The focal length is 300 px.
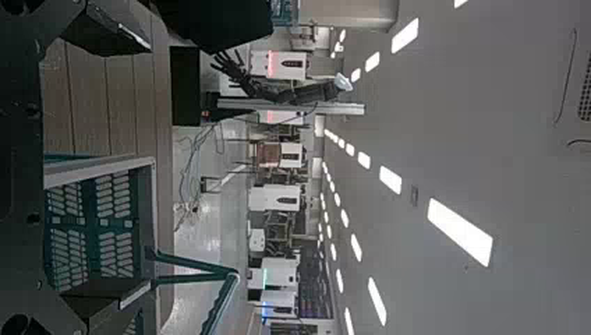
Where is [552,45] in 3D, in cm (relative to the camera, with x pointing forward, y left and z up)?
(203.7, -173.0, 85.3)

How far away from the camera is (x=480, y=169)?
2736 mm

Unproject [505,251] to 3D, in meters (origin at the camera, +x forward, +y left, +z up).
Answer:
(2.367, -1.640, -0.640)

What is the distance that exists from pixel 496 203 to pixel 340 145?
5.826 m

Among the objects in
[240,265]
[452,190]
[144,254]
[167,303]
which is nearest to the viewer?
[144,254]

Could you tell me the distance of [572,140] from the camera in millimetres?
1858

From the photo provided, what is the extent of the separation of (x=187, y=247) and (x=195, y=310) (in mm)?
667

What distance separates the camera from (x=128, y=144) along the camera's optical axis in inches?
23.82

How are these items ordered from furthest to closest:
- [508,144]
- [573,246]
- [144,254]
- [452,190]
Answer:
[452,190]
[508,144]
[573,246]
[144,254]

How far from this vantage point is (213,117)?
2428 mm

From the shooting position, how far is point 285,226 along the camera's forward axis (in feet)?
27.389

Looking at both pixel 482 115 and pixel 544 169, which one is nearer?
pixel 544 169

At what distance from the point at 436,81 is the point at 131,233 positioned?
3940mm

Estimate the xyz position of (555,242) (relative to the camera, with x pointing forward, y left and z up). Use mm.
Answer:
(1936, -1665, -460)

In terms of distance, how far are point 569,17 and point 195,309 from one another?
3.828m

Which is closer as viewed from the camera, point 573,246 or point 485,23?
point 573,246

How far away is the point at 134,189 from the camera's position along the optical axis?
1.258 feet

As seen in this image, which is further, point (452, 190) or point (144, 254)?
point (452, 190)

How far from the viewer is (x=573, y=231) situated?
182.8 cm

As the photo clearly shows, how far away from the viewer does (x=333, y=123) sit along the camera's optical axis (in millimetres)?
8309

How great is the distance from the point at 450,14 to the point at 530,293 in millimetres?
2914

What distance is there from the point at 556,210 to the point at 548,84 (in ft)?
2.802

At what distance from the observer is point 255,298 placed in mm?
6434
